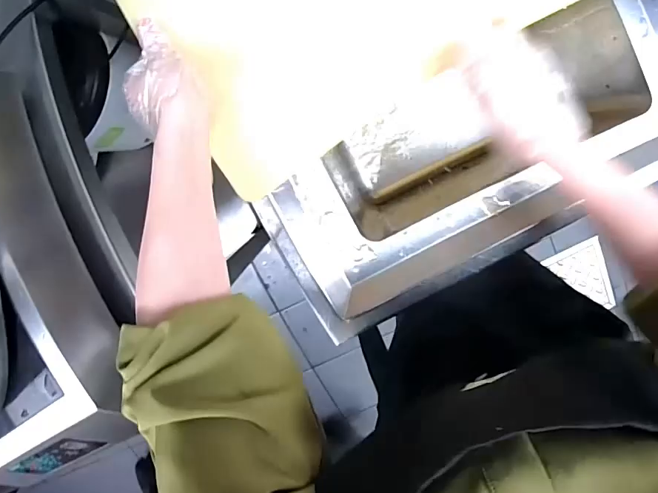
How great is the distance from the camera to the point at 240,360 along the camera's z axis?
0.893 ft

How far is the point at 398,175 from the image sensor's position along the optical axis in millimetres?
708

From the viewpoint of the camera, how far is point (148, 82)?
1.121 feet

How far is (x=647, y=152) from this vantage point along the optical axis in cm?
37.7

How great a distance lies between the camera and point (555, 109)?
0.319 meters

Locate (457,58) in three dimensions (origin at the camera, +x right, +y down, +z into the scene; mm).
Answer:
(97, -157, 344)

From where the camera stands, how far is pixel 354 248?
450 mm

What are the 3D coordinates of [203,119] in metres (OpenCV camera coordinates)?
(-0.107, -0.101, 0.354)

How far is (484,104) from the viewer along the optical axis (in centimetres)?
33.2

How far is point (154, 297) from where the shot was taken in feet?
0.914

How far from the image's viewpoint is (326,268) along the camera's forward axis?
1.480 feet
